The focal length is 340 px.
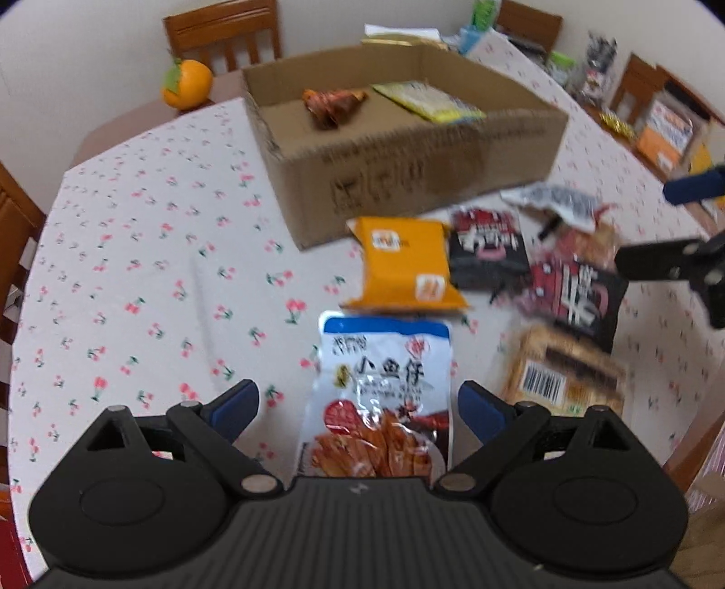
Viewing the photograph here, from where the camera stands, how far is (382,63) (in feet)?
1.160

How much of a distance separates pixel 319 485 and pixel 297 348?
0.136 m

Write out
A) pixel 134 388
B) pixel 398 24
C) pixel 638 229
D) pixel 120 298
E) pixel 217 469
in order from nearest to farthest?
pixel 217 469
pixel 134 388
pixel 120 298
pixel 638 229
pixel 398 24

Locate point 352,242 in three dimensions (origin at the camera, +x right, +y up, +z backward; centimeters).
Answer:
(-0.4, 4.3, -23.5)

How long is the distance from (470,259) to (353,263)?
77 millimetres

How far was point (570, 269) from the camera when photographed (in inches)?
7.35

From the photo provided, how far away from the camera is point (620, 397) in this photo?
0.462 ft

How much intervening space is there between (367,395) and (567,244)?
0.180m

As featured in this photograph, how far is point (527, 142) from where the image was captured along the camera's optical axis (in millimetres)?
225

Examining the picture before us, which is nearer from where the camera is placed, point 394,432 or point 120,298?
point 394,432

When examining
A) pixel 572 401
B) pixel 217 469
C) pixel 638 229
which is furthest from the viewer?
pixel 638 229

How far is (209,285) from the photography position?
8.50 inches

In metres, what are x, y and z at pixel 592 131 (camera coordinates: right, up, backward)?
(0.355, 0.262, -0.368)

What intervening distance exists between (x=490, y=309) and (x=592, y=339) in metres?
0.071

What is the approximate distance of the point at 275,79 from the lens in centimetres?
32.3

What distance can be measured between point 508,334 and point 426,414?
0.075 metres

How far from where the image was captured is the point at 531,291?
0.626ft

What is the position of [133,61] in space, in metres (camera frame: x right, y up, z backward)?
(-0.764, 0.825, -0.721)

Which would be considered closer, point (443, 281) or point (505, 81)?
point (443, 281)

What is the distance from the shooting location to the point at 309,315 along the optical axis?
0.203m

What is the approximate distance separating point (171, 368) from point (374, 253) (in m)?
0.142

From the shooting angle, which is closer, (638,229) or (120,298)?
(120,298)

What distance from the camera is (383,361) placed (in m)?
0.176
